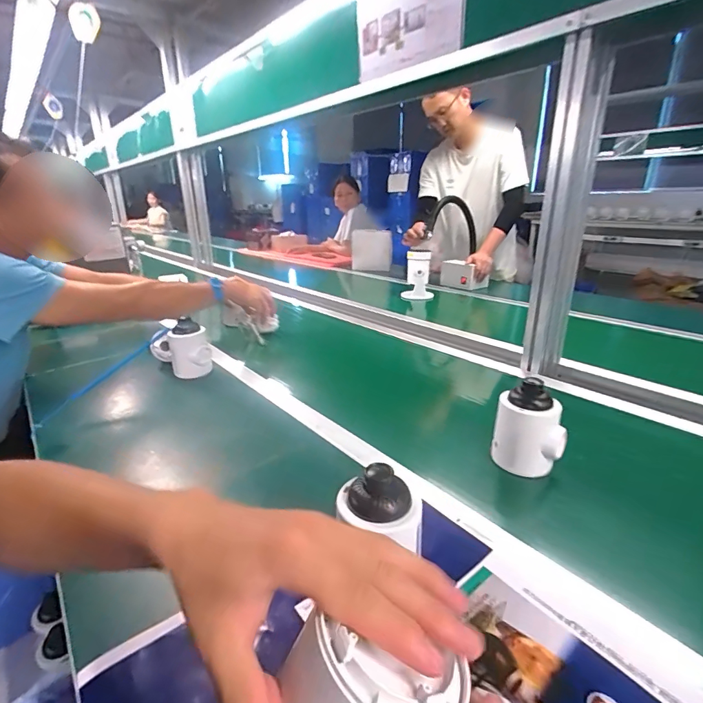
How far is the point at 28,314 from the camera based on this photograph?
0.742 metres

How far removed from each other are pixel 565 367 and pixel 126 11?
2306 millimetres

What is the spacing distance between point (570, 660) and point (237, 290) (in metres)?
1.015

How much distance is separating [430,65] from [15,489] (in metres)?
0.872

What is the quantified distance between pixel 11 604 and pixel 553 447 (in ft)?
3.189

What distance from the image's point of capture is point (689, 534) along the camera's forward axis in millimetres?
466

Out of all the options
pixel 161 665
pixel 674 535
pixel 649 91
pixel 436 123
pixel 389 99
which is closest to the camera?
pixel 161 665

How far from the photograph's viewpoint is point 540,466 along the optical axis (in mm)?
515

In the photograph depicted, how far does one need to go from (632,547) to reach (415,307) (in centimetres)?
119.9

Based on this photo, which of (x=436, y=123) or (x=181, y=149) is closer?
(x=436, y=123)

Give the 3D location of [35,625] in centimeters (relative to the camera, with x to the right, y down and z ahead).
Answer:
(-57.9, 50.1, 74.1)

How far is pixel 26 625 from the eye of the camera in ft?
2.422

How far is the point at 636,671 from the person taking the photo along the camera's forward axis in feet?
0.982

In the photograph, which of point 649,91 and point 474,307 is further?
point 649,91

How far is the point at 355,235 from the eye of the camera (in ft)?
7.533

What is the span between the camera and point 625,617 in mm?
335

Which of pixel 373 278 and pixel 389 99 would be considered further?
pixel 373 278

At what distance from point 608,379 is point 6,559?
0.902m

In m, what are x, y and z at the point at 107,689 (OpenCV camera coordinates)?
(-0.187, 0.259, 0.310)

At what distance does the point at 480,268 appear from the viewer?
1524 mm

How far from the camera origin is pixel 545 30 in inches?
21.66

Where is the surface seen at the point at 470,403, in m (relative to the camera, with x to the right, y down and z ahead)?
(0.448, 0.196, 1.528)

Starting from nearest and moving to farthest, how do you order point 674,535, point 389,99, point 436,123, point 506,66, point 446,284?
point 674,535, point 506,66, point 389,99, point 436,123, point 446,284
